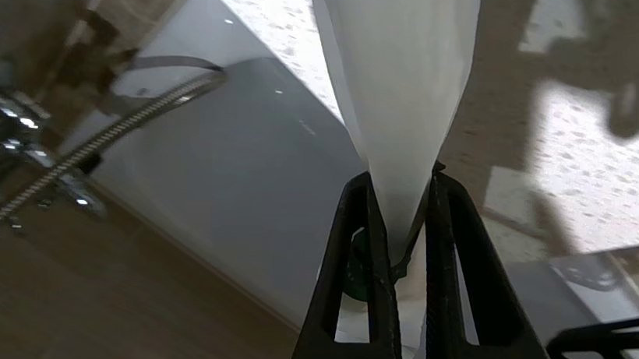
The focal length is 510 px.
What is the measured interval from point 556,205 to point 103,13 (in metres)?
0.586

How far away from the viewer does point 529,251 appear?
26.2cm

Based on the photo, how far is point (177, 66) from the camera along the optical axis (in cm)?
62.2

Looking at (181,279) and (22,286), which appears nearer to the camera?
(22,286)

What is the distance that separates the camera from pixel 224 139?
1055mm

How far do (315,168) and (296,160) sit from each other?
0.048 metres

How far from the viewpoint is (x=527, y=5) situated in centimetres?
16.5

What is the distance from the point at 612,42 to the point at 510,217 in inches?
4.22

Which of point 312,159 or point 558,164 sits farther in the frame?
point 312,159

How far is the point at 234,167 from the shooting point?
1.062m

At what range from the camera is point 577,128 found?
0.191 metres

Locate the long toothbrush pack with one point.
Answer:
(400,67)

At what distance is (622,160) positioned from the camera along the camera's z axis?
194 millimetres

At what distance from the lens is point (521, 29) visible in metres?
0.172

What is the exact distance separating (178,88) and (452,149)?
1.535ft

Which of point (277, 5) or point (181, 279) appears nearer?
point (277, 5)

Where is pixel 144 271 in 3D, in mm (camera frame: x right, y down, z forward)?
(-360, 193, 1082)

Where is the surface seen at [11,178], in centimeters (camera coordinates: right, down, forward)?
(-38.0, 0.1, 66.6)
